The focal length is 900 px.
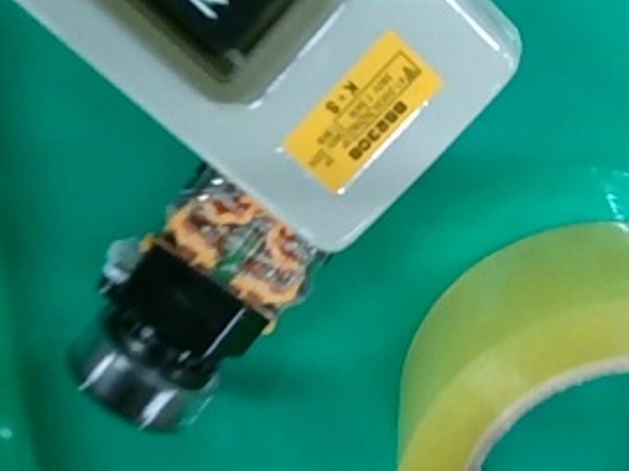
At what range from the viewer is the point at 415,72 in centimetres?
15.6

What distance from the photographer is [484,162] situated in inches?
8.58

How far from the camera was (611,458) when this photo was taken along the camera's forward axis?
248 mm

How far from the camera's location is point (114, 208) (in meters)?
0.23

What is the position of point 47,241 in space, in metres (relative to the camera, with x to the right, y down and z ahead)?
(-0.063, 0.002, 0.230)

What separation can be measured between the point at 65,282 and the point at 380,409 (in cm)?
8.7

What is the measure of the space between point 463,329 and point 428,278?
0.03 m

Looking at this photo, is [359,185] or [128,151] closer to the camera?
[359,185]

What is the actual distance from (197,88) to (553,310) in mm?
83

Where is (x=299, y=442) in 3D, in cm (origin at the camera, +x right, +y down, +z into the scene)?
(-0.4, 5.8, 25.0)

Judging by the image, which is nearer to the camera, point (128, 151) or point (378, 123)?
point (378, 123)

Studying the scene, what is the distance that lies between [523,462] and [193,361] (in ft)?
0.34

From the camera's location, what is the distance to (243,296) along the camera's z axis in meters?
0.20

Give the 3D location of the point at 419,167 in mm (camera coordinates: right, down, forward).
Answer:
(19, -12, 162)

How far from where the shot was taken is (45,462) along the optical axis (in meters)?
0.25

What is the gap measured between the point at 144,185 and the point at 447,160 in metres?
0.07

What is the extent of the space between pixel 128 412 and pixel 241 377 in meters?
0.04

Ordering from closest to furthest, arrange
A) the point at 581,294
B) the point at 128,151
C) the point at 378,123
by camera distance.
1. the point at 378,123
2. the point at 581,294
3. the point at 128,151

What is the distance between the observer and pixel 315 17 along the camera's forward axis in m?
0.15

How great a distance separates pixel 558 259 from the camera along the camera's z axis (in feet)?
0.67

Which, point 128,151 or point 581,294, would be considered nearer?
point 581,294

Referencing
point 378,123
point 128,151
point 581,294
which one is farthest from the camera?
point 128,151

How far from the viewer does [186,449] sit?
253 millimetres
